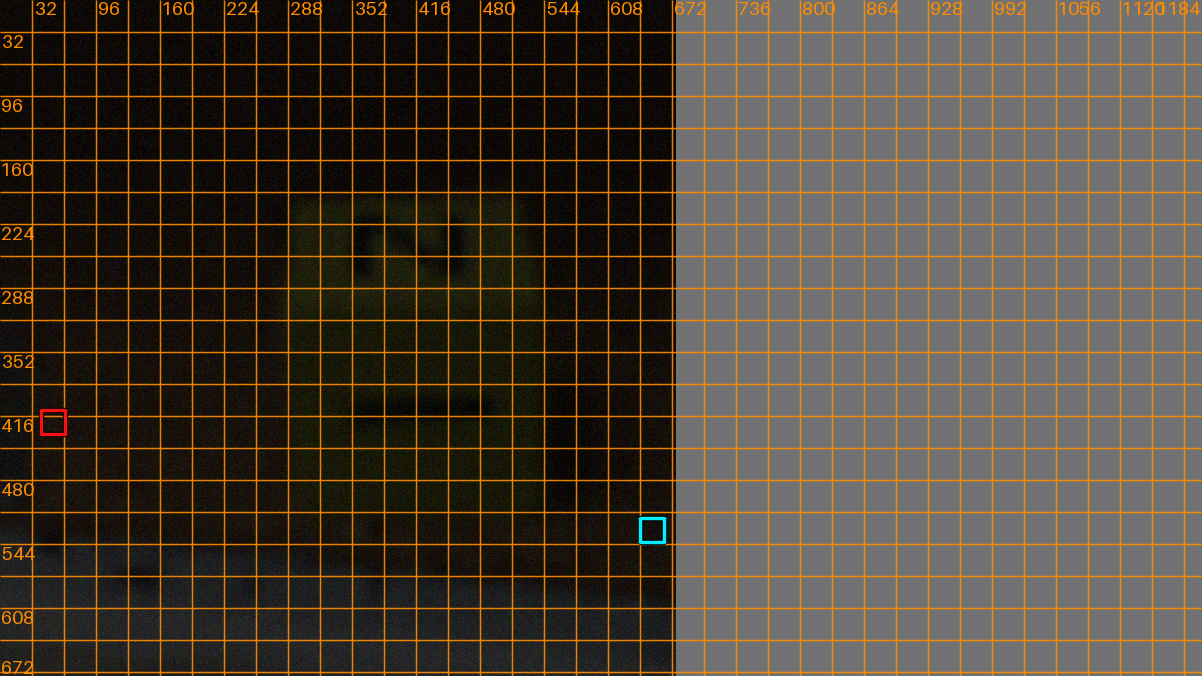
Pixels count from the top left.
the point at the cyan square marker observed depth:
8.6 inches
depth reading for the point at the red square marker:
9.9 inches
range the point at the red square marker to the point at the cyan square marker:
3.7 inches
